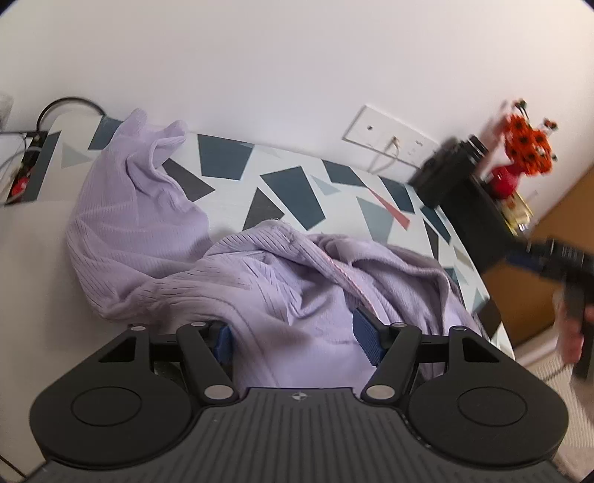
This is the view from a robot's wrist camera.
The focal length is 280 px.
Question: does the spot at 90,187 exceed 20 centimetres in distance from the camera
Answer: Yep.

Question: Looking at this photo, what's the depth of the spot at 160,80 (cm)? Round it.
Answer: 35 centimetres.

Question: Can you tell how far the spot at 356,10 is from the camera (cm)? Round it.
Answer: 33 centimetres.

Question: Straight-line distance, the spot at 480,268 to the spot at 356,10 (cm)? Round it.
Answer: 75 centimetres.

